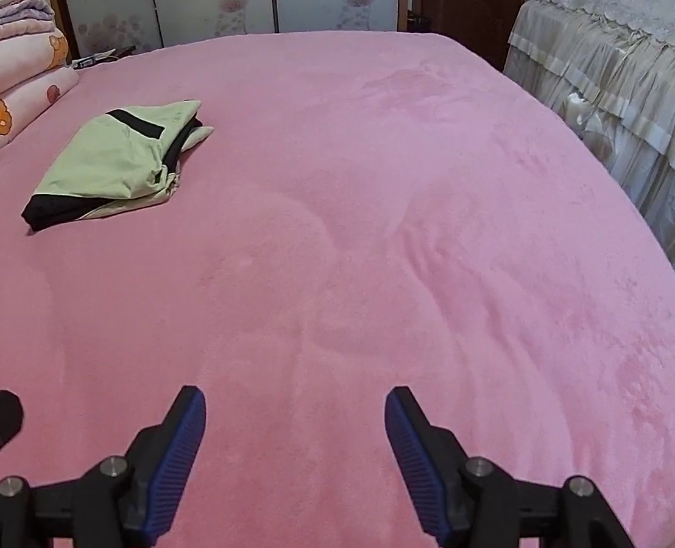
Find the depth of the spot at (x=130, y=19). Give it in mm. Tell me briefly.
1635mm from the camera.
Find the depth of the spot at (x=206, y=30). Give it in mm. Tell me briefly.
1781mm from the camera.
Find the depth of the spot at (x=302, y=36). Give it in mm. Tell me briefly.
1226mm from the camera.
Find the depth of the spot at (x=566, y=291). Give it in mm. Tell me briefly.
379mm from the camera.
Find the depth of the spot at (x=460, y=516). Give it in mm. Tell me briefly.
67mm from the camera.
